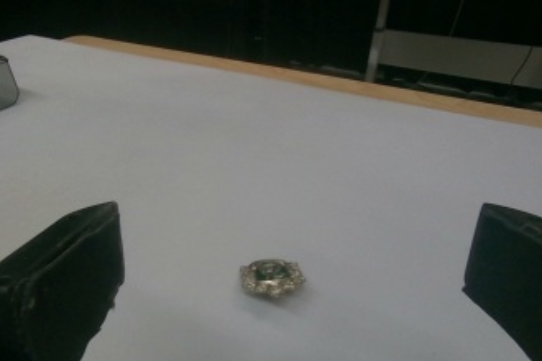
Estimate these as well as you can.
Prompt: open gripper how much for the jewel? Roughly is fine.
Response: 3 cm

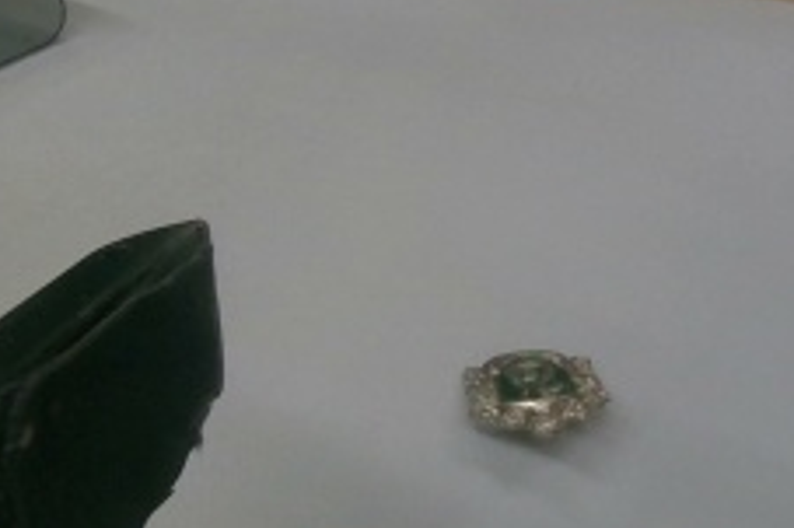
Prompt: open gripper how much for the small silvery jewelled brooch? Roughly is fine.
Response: 3 cm

